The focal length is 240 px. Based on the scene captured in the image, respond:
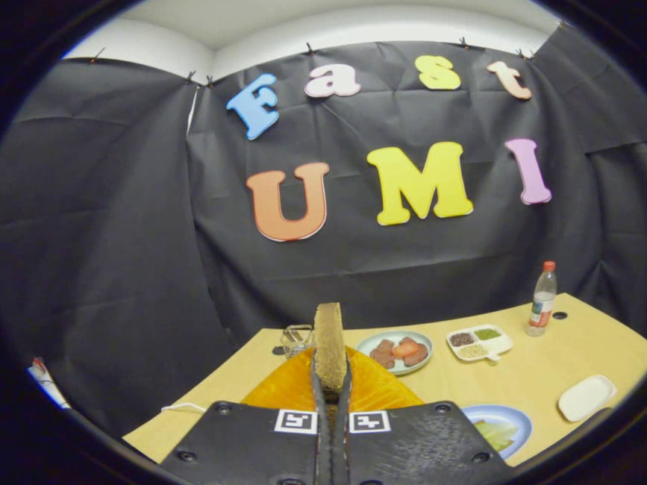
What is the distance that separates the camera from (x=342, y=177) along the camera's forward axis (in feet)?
2.799

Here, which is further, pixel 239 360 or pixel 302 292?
pixel 302 292

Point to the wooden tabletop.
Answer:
(531, 374)

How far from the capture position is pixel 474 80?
0.647 metres

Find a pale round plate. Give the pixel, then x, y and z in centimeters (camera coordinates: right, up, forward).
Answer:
(395, 352), at (17.7, -32.0, 52.7)

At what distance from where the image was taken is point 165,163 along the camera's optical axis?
0.799 meters

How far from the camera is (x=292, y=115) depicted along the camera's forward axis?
873 mm

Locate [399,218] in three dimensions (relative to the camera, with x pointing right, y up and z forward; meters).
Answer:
(0.267, 0.098, 0.815)

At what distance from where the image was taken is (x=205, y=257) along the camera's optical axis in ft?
3.088

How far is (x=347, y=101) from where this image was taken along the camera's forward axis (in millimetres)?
813

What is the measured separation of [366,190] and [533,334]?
77.6 cm

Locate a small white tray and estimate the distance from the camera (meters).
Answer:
(480, 343), 0.467 meters

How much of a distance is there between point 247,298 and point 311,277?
319 mm

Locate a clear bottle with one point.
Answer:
[542, 298]

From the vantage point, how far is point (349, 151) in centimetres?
83.8

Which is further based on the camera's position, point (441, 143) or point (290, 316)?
point (290, 316)

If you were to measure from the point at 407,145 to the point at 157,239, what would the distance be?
1.024 meters

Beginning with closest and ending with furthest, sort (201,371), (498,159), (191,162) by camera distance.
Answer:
(498,159) < (201,371) < (191,162)

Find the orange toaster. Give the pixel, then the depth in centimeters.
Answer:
[371,390], 8.4 centimeters

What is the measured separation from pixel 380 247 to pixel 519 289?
627mm

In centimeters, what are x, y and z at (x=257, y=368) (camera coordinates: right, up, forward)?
(-18.4, -38.3, 54.0)

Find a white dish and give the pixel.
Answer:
(586, 398)

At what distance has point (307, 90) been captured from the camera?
2.756ft
